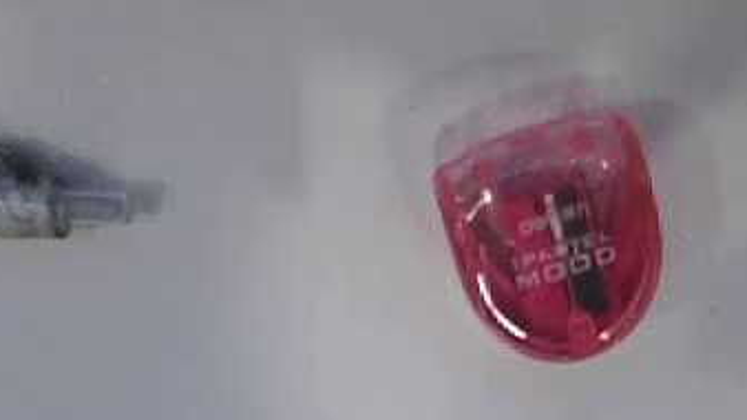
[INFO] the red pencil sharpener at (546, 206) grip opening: 1.4 inches
